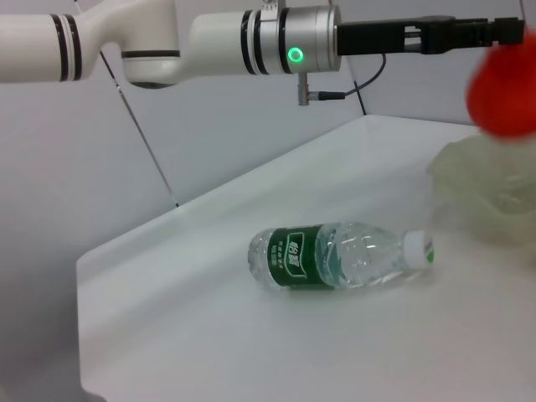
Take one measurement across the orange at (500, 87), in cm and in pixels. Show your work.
Physical size ~ 7.1 cm
Edge pixels: (500, 45), (500, 138)
Size in pixels = 138 - 45 = 93 px
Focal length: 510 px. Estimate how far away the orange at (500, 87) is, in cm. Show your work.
Distance from the camera = focal length * physical size / size in pixels = 510 * 7.1 / 93 = 38.9 cm
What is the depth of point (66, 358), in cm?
91.5
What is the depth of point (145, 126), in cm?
87.0
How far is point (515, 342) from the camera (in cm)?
35.6
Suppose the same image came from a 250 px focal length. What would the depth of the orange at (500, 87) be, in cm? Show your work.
Distance from the camera = focal length * physical size / size in pixels = 250 * 7.1 / 93 = 19.1 cm
